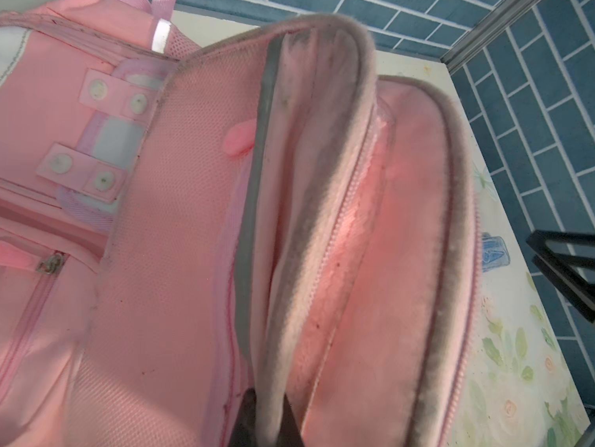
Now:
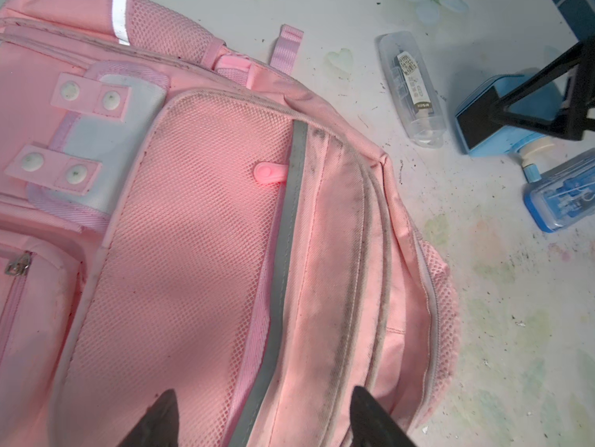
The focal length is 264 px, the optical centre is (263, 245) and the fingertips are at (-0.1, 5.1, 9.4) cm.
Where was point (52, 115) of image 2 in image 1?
[80, 113]
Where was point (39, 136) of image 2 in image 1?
[67, 135]
